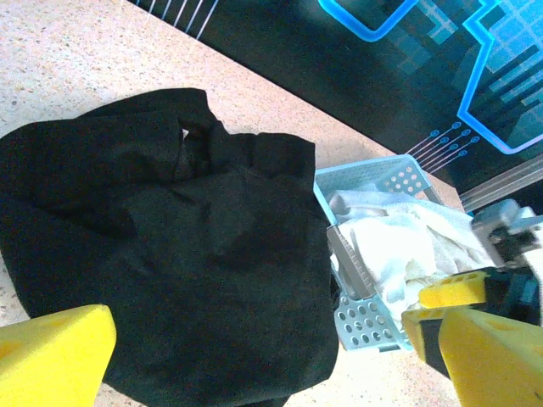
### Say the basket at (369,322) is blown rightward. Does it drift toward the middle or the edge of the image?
the edge

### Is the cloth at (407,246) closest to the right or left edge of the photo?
right

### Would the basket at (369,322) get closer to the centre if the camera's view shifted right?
yes

